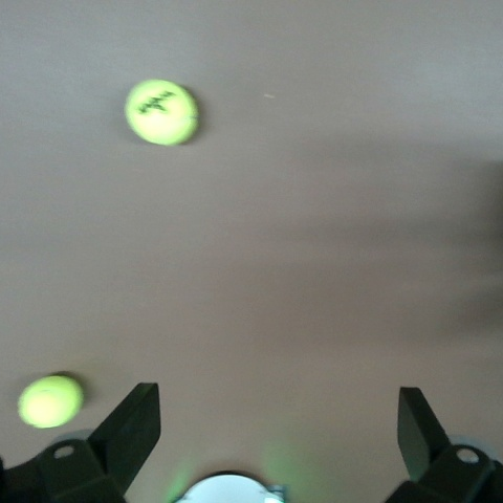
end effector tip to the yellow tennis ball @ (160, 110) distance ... 36 cm
